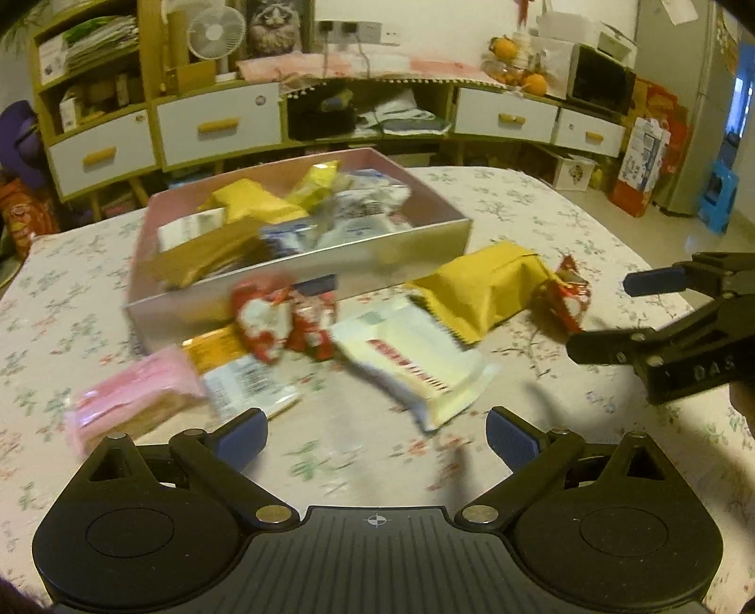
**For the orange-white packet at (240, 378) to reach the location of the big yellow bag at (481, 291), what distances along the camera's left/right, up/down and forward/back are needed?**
13.9 centimeters right, 5.0 centimeters up, 1.9 centimeters forward.

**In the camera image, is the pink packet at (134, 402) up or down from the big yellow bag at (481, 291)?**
Down.

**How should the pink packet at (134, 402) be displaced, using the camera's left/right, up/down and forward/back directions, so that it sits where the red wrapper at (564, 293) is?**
26.2 centimeters right, 6.4 centimeters up, 6.7 centimeters forward.

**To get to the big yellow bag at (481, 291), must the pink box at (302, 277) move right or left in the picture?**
Right.

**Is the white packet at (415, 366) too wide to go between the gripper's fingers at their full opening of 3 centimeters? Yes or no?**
Yes.

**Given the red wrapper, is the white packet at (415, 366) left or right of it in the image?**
Left.

